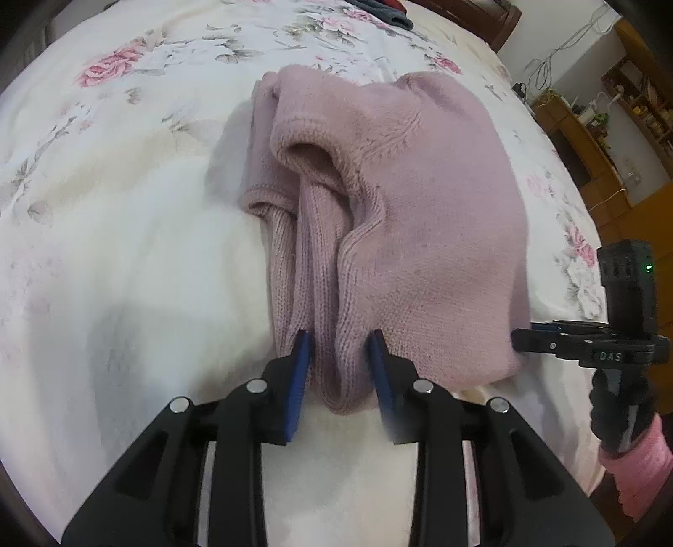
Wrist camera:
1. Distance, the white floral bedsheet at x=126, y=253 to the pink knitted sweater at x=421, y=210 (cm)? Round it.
16
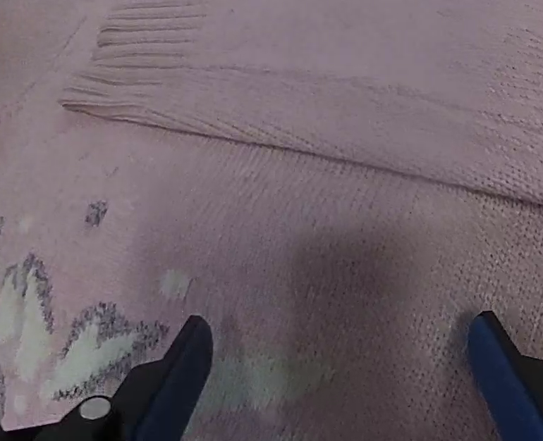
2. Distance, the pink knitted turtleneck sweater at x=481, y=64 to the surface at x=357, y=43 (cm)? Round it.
5
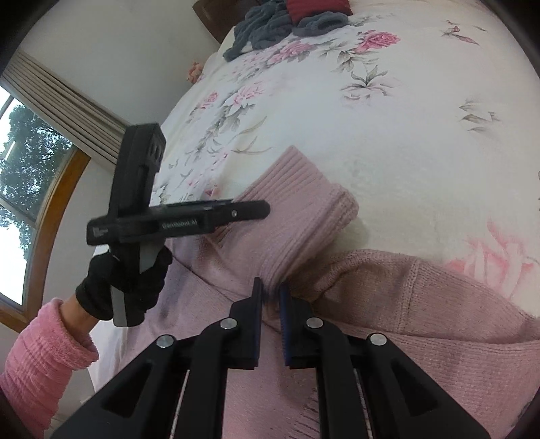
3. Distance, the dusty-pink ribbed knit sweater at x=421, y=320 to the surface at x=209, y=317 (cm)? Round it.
18
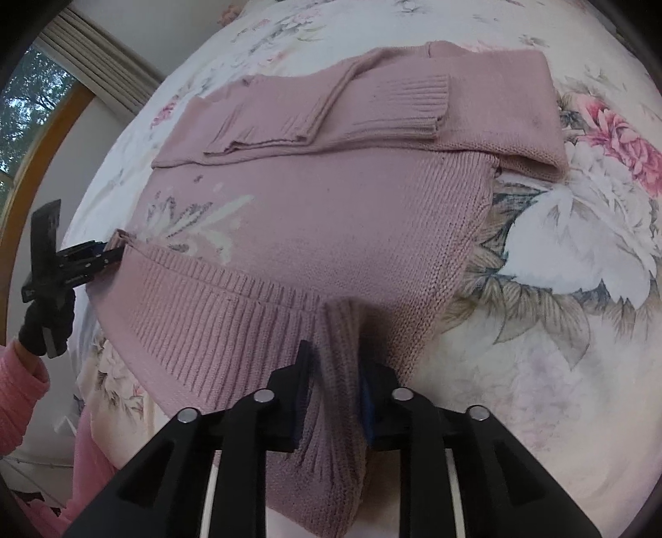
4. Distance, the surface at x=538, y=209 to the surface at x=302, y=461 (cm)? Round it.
18
